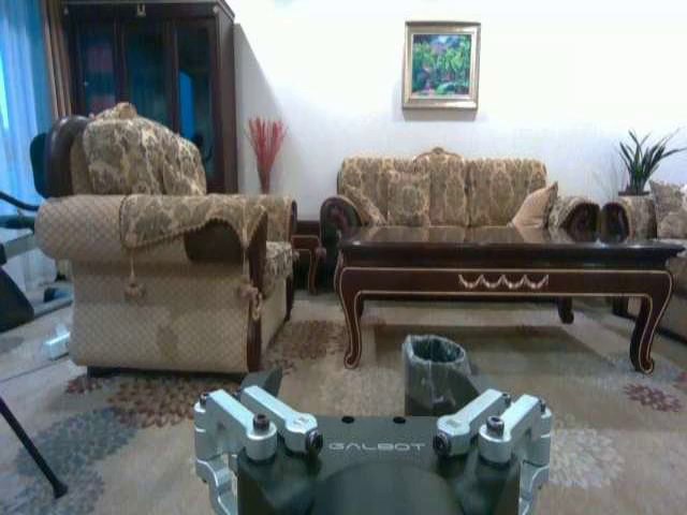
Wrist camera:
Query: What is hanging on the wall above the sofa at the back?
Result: a framed picture of greenery
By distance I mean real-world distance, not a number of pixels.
Query: Judging from the image, how far is pixel <565, 456> from pixel <579, 277>?
Result: 0.79 metres
Query: From the camera's point of view, how much farther is pixel <271, 75> than the table @ <505, 259>?
Result: 1.94 metres
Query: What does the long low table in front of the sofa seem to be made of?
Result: dark polished wood
Query: dist pixel <630, 25> to the table @ <505, 259>?
Result: 3.15 metres
Query: What distance separates pixel <275, 133> from the camera?
Result: 3.64 metres
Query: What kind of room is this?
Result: It looks like a living room with ornate, old-fashioned furniture.
